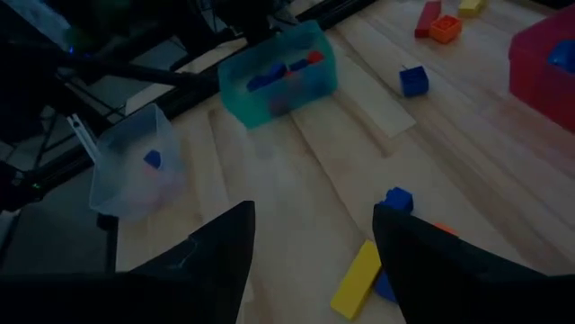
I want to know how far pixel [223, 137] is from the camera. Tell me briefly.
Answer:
The depth of pixel [223, 137] is 19.8 in.
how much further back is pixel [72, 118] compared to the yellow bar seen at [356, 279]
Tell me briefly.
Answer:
Depth-wise, pixel [72, 118] exceeds the yellow bar seen at [356, 279] by 9.7 in.
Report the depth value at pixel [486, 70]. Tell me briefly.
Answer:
Along the camera's viewing axis, pixel [486, 70] is 15.1 in out.
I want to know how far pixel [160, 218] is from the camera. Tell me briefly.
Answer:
Seen from the camera, pixel [160, 218] lies at a depth of 17.6 in.
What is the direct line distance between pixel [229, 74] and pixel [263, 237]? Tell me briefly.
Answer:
The vector from pixel [229, 74] to pixel [263, 237] has a length of 11.8 in.
